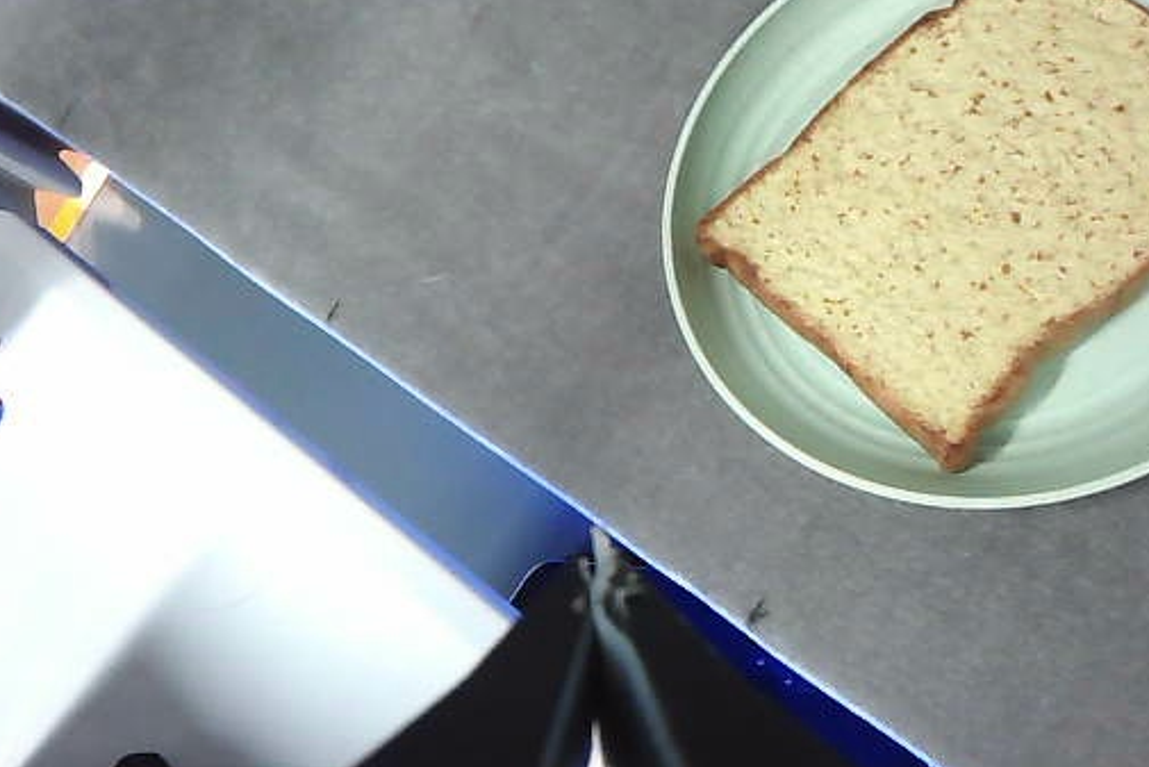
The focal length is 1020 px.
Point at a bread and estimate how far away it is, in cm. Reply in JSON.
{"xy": [1015, 162], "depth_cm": 31.6}
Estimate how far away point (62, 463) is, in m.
0.467
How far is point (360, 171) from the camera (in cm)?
44.3
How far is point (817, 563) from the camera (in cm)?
33.0
